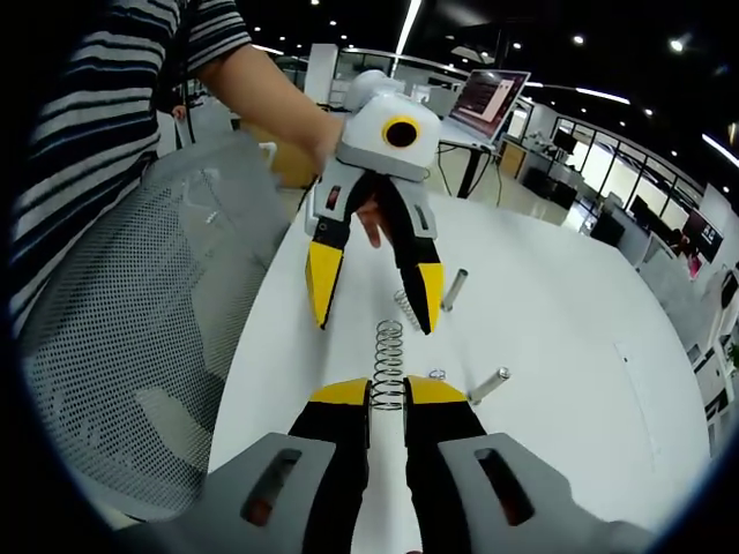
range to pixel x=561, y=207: 395.9 centimetres
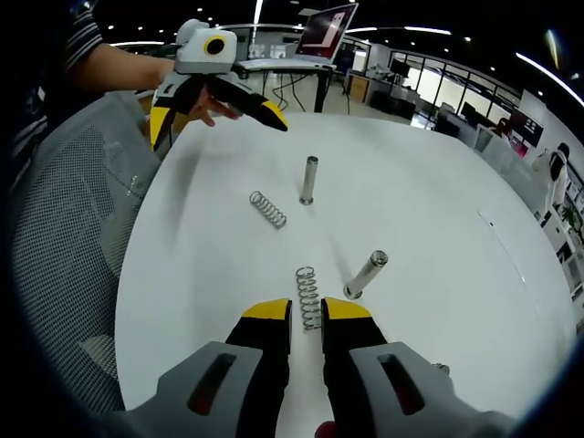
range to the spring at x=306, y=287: 15.3 centimetres
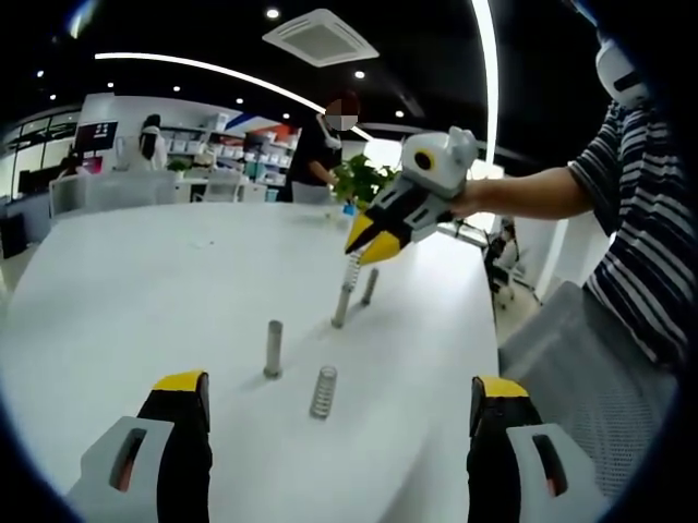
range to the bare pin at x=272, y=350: 17.4 centimetres
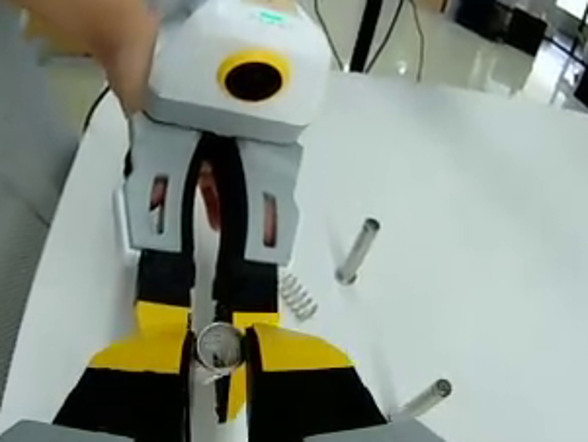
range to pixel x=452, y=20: 441.7 centimetres
